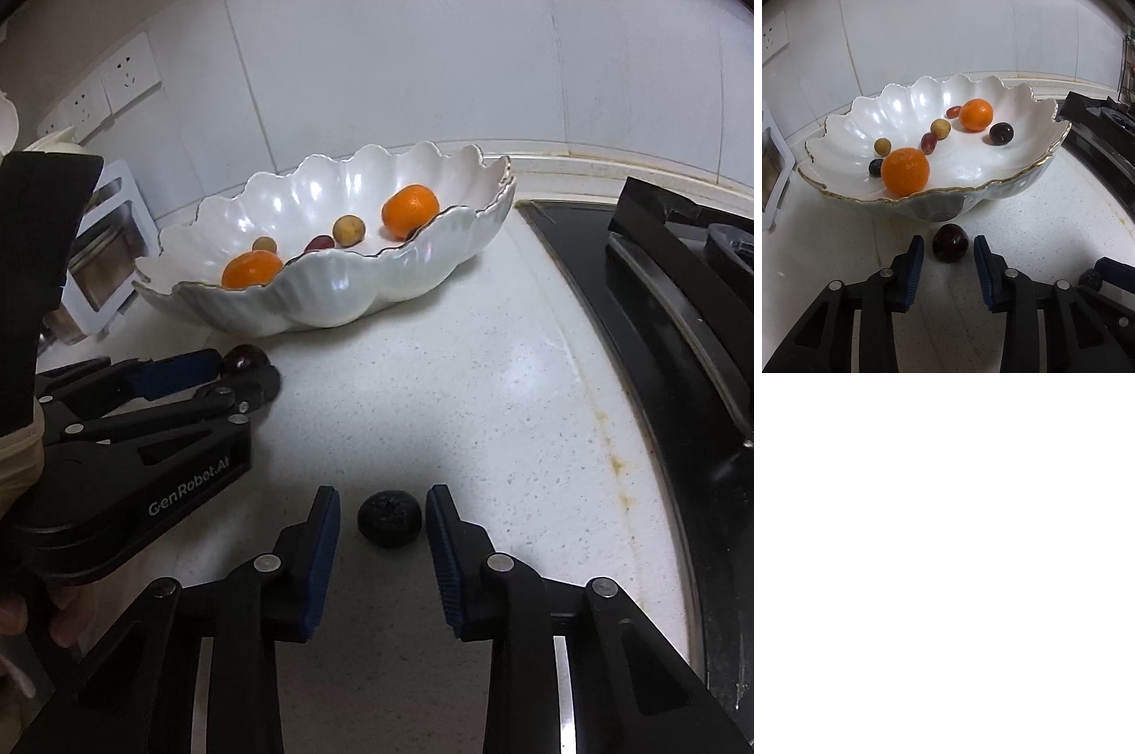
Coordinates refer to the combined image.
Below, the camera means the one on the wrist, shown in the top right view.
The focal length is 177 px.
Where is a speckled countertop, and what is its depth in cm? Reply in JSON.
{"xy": [1037, 229], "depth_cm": 13.4}
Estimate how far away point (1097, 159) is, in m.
0.179
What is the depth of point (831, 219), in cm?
16.5
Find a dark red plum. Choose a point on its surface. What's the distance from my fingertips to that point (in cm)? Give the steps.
Where the fingertips would meet: pixel (948, 240), depth ≈ 13.1 cm
Dark red plum: pixel (950, 243), depth ≈ 11.3 cm
Ahead = object depth - fingertip depth = 11.3 - 13.1 = -1.8 cm
Right of the fingertips ≈ 0.2 cm
Down from the fingertips ≈ -0.3 cm
Total distance = √(ahead² + right² + down²) = √((-1.8)² + 0.2² + (-0.3)²) = 1.8 cm
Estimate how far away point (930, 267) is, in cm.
12.5
